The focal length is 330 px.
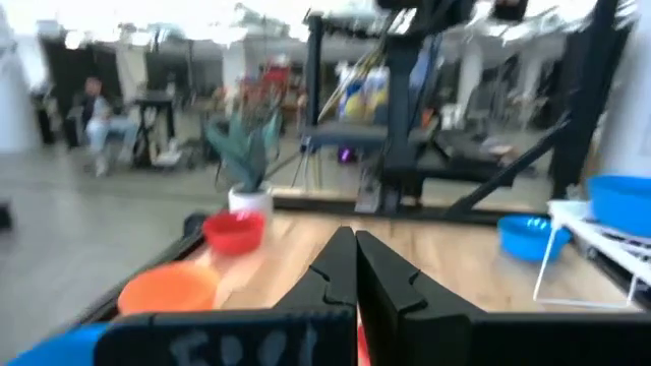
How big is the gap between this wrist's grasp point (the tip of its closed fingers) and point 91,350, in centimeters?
38.1

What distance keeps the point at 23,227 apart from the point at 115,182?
0.960 metres

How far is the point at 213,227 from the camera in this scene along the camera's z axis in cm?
56.3

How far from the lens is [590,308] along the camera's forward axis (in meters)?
0.381

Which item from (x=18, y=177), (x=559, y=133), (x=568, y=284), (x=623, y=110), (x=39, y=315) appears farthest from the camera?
(x=18, y=177)

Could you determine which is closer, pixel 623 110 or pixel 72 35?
pixel 623 110

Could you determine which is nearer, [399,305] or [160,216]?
[399,305]

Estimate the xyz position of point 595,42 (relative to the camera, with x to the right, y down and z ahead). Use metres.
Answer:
(0.434, -0.234, 0.528)

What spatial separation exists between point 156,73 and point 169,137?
2.396 feet

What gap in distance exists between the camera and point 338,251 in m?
0.087

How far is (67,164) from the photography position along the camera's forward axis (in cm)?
396.2

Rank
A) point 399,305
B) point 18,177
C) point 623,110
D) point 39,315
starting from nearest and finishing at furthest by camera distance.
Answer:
point 399,305 < point 623,110 < point 39,315 < point 18,177

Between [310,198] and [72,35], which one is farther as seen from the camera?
[72,35]

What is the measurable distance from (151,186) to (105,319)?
321.1 centimetres

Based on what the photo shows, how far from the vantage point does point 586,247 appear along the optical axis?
0.484 meters

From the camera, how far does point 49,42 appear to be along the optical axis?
3604mm

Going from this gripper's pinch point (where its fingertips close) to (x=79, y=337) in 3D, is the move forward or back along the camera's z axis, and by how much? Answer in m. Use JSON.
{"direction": "forward", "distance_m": 0.234}

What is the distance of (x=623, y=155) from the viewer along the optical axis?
3.989ft

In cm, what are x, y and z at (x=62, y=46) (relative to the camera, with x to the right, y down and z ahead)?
(-295.2, -155.4, 361.5)

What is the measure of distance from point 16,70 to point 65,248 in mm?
2954

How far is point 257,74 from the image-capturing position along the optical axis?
3.717m

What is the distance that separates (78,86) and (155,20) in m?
1.226

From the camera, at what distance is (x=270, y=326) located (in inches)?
1.40

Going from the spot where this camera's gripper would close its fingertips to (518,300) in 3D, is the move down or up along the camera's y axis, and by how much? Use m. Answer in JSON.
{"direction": "down", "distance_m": 0.121}

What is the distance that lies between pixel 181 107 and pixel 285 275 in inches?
152.29

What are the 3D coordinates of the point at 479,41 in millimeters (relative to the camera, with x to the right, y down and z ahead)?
(1026, -984, 2216)

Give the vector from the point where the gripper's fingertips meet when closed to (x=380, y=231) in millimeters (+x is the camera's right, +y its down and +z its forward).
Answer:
(80, 58, 453)
